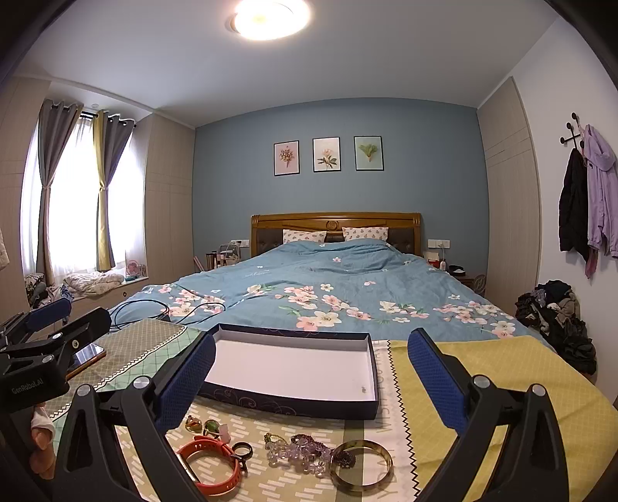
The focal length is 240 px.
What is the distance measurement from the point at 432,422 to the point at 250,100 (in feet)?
9.772

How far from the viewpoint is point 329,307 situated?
807 mm

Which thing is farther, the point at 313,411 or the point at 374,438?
the point at 313,411

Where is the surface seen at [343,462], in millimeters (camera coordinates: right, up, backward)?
(32, -190, -171)

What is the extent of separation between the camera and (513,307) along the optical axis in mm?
1554

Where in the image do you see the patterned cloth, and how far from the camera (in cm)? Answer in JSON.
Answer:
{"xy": [309, 424], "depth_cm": 23.1}

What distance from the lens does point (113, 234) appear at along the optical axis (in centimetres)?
193.3

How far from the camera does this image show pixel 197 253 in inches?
114.08

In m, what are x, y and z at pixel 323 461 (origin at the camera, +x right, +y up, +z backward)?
(0.013, -0.191, -0.175)

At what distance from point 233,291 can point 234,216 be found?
5.920 feet

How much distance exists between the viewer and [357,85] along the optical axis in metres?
1.898

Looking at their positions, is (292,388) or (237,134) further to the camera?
(237,134)

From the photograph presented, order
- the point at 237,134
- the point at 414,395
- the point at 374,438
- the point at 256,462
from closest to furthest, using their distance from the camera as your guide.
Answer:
the point at 256,462 → the point at 374,438 → the point at 414,395 → the point at 237,134

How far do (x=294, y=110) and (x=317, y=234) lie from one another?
1534 mm

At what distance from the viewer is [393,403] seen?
0.257m

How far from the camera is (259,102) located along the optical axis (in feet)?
7.289

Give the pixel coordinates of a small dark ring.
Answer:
(241, 451)

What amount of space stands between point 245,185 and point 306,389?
2.674 metres

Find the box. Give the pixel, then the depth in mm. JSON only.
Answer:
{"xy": [293, 369], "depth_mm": 350}

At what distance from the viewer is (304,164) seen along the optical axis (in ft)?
7.903

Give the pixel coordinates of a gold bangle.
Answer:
(361, 465)

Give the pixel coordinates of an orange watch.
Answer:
(210,465)
